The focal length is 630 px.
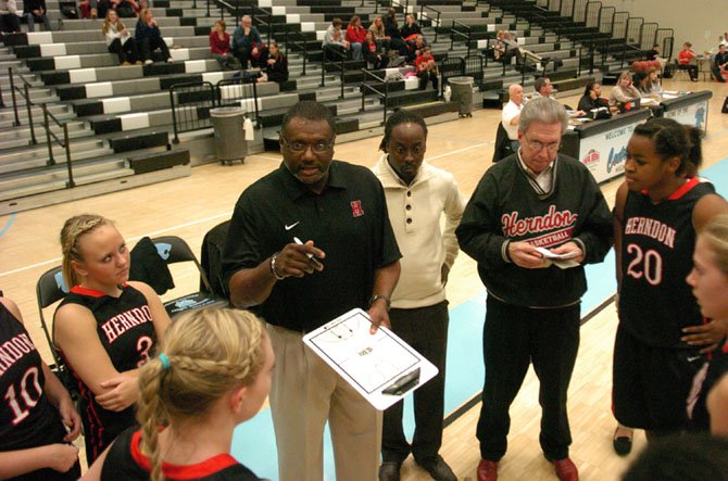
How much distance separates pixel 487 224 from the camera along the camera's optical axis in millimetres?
2832

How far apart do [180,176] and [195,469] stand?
29.9ft

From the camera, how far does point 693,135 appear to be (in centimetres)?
269

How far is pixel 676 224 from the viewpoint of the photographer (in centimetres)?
253

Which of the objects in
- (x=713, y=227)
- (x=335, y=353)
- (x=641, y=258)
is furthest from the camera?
(x=641, y=258)

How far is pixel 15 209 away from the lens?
820 centimetres

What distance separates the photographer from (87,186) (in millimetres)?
8977

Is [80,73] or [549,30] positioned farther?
[549,30]

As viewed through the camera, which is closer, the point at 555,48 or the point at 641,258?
the point at 641,258

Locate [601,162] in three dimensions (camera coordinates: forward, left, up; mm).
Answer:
(9016, -3390, 1117)

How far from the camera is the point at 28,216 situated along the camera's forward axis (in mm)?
8031

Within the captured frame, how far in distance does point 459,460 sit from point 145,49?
36.6ft

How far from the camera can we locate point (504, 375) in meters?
2.99

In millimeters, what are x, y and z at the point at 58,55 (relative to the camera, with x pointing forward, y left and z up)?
(11750, 5691, 3437)

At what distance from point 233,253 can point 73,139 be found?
887cm

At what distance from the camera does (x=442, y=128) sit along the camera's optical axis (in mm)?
13930

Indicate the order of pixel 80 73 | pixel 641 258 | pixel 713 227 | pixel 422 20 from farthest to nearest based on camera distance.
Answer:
pixel 422 20
pixel 80 73
pixel 641 258
pixel 713 227

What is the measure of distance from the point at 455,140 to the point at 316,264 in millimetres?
10756

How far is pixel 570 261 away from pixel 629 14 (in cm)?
2682

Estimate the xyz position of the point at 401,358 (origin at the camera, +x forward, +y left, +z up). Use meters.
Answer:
(2.28, -0.14, -0.43)

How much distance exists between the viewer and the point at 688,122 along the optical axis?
11.2m

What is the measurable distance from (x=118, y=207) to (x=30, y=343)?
6526 millimetres

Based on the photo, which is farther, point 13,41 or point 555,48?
point 555,48
